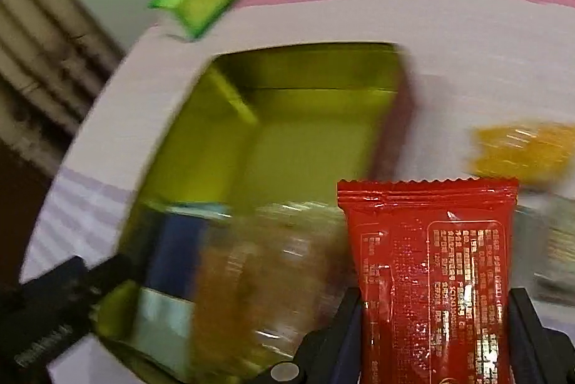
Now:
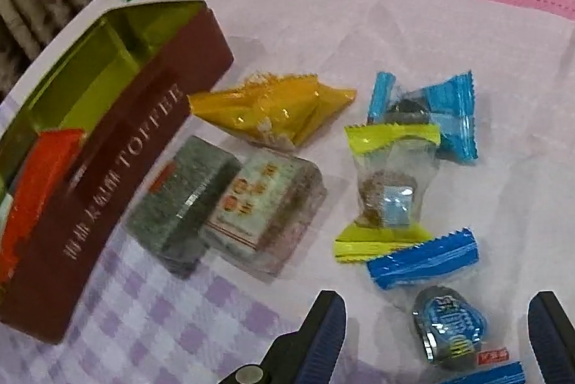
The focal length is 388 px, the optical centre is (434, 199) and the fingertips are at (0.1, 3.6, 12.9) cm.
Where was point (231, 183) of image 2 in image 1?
[543, 234]
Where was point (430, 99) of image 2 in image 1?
out of view
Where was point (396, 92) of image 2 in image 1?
out of view
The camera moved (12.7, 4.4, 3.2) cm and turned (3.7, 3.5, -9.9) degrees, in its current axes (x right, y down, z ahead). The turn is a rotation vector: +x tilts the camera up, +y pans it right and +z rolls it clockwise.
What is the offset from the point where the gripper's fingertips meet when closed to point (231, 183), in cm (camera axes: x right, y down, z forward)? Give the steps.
In image 1: (543, 234)
Lens distortion: too large to triangulate
Estimated depth ~ 16.0 cm
Right of the camera ~ -9.3 cm
Down from the camera ~ -0.7 cm
Offset = (right, down, depth) - fingertips = (-9.3, -0.7, 16.0) - (0.1, 3.6, 12.9) = (-9.4, -4.3, 3.1) cm
If I closed now, would that point be between the fingertips? no
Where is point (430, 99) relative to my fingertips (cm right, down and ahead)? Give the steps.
In image 1: out of view, so can't triangulate
Estimated depth ~ 17.2 cm
Right of the camera = (x - centre x) * depth / focal length = (430 - 434) * 17.2 / 388 = -0.2 cm
Down from the camera = (y - centre y) * depth / focal length = (99 - 199) * 17.2 / 388 = -4.4 cm
Offset = (right, down, depth) - fingertips = (-0.2, -4.4, 17.2) - (0.1, 3.6, 12.9) = (-0.3, -8.0, 4.3) cm
If I closed now, would that point be between the fingertips? no
